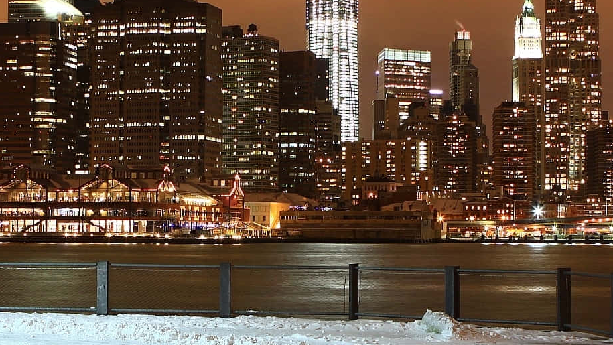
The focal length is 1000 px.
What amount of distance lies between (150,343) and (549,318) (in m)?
23.7

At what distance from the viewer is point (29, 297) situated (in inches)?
1799

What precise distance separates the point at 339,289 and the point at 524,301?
1112 cm

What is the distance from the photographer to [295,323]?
18.0m

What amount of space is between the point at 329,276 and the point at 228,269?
51643 mm

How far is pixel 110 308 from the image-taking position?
21.4 metres

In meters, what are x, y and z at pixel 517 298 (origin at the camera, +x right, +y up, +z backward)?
(10.36, -6.20, -49.22)

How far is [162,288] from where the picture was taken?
174 ft

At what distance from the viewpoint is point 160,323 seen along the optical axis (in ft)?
58.3

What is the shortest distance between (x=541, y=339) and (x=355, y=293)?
13.5 feet

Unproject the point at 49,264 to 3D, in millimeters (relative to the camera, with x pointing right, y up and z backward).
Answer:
(-5370, -1930, -20618)

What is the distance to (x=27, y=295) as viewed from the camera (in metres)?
47.1

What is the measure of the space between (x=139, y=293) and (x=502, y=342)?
104ft

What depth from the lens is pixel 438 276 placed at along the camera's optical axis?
78.6 m

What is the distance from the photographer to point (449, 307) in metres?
18.7

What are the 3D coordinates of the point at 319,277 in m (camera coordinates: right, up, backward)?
(0.96, -7.58, -72.14)

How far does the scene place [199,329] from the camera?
55.8 ft

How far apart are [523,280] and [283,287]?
21.0 m
